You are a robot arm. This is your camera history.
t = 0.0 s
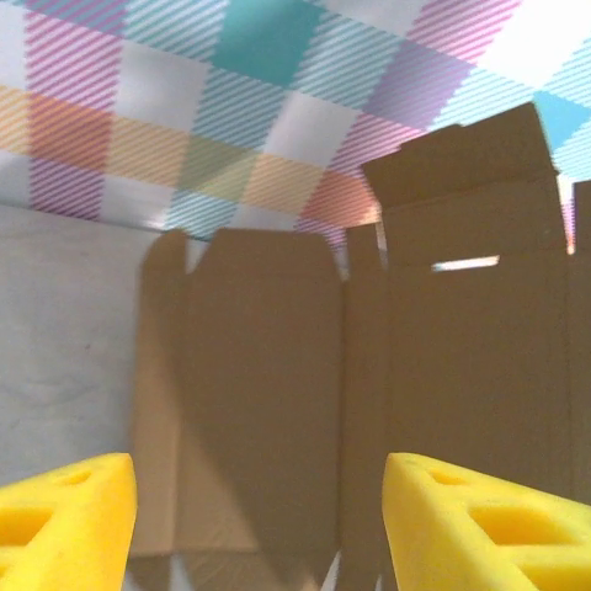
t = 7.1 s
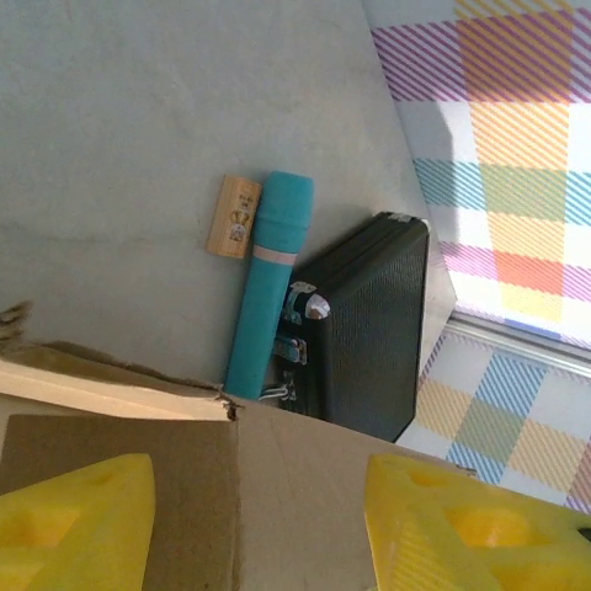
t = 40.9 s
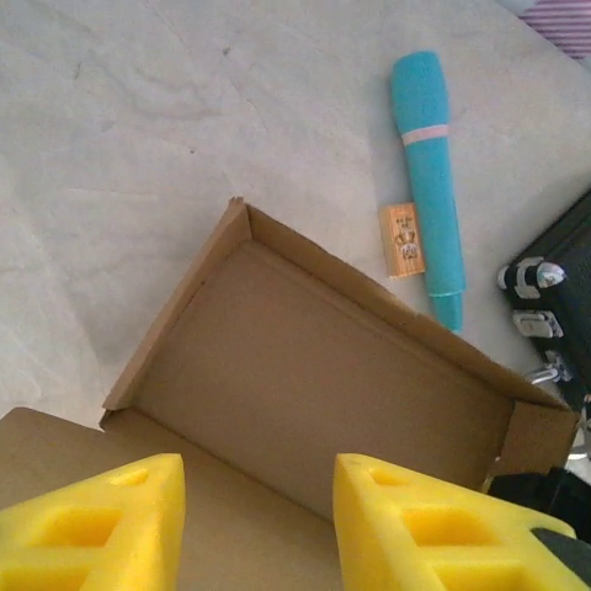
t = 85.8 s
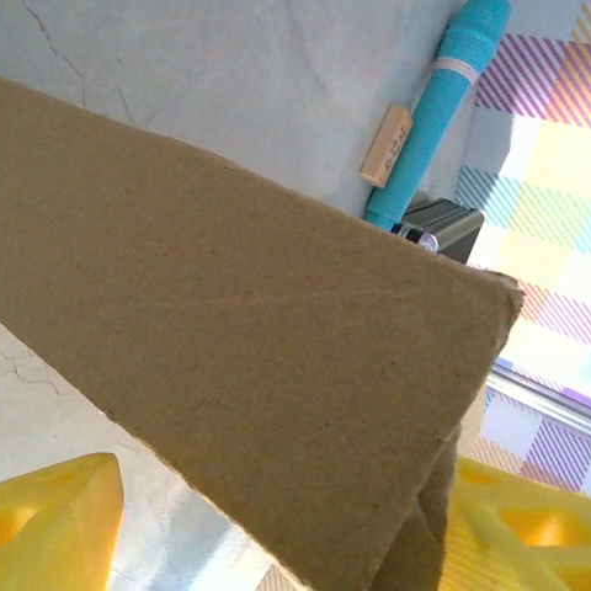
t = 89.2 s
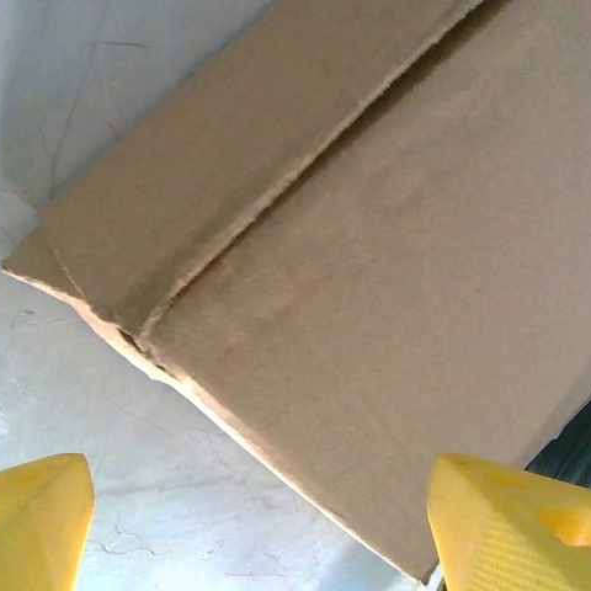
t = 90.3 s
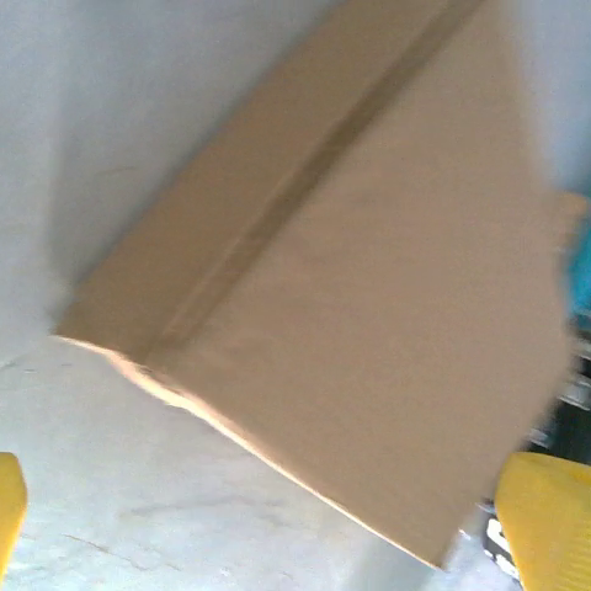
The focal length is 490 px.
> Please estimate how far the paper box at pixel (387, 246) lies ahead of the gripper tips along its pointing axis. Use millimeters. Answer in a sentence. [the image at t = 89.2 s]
Along the gripper's pointing direction, the paper box at pixel (387, 246) lies ahead of the fingertips by 34 mm.
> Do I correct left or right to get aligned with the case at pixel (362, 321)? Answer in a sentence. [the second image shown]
With respect to the fingers, the case at pixel (362, 321) is located on the right.
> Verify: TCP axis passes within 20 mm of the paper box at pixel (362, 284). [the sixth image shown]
nope
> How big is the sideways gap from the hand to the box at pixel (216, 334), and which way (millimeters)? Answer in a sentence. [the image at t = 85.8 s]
To line the gripper up with the box at pixel (216, 334), it needs to move 8 mm left.
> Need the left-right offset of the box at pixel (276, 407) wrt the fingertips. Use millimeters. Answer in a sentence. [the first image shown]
Seen from the wrist camera, the box at pixel (276, 407) is offset from the fingertips by 14 mm right.
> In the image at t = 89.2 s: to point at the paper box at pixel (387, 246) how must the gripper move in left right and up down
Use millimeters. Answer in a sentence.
You point straight at the paper box at pixel (387, 246) after moving 29 mm right and 35 mm up.
